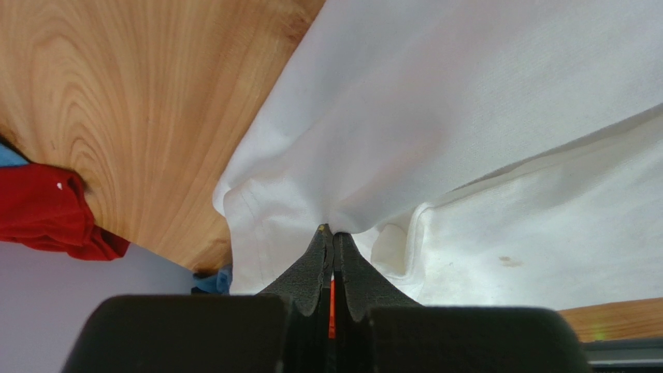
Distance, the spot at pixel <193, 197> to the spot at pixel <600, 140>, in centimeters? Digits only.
23.3
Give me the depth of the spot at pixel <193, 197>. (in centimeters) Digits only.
24.0
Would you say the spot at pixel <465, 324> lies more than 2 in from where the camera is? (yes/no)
No
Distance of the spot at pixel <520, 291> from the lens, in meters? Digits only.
0.198
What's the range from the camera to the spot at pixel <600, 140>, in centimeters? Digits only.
12.4
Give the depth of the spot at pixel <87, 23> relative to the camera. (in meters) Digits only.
0.144
